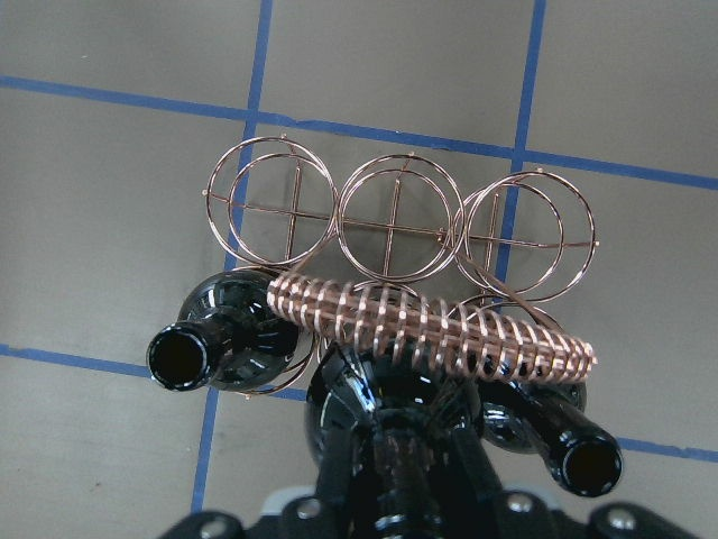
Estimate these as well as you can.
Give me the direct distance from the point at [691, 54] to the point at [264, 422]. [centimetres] About 49.8 cm apart.
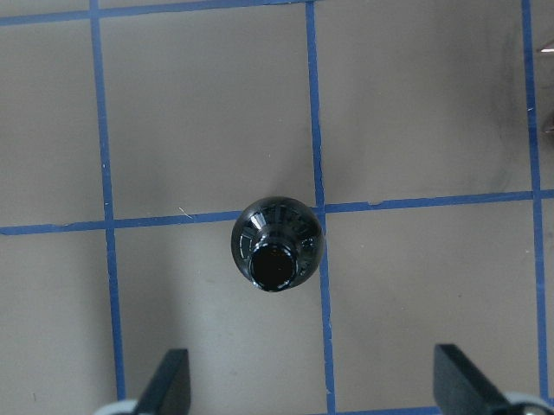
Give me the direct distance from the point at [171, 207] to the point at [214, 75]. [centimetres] About 15.8 cm apart.
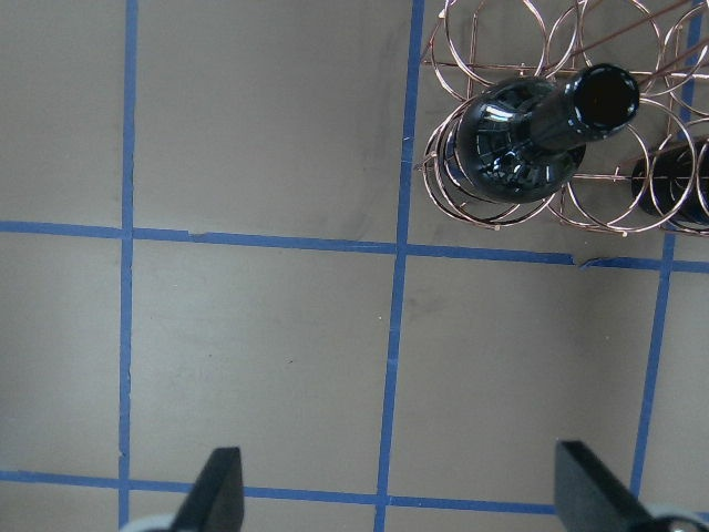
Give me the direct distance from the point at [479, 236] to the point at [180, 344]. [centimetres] About 28.9 cm apart.
